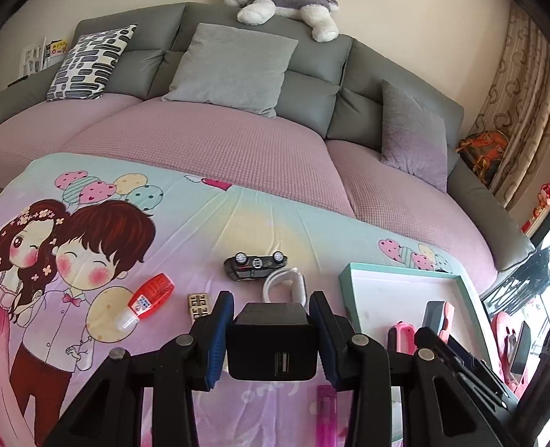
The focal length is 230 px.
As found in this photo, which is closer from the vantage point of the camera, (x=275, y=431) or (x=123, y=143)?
(x=275, y=431)

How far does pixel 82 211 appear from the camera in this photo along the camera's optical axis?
0.239m

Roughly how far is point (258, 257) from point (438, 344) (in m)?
0.201

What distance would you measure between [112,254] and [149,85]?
918 millimetres

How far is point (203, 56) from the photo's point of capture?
62.2cm

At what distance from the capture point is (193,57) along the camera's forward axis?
0.621 meters

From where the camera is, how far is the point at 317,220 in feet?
1.251

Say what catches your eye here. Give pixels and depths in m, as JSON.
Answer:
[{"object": "cartoon-print cloth", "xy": [84, 281], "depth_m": 0.185}]

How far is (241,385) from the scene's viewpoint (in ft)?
0.567

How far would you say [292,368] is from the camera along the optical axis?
0.086 meters

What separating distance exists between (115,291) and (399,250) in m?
0.456

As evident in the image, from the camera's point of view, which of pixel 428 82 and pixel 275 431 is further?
pixel 428 82

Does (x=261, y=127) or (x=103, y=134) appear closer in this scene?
(x=103, y=134)

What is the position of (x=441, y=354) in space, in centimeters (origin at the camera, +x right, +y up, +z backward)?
(12.5, -9.4, -11.5)

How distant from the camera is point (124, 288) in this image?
0.655ft

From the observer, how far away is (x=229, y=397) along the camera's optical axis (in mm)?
161

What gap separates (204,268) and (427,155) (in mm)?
949

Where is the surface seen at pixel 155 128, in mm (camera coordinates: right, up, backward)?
(-297, 245, -484)
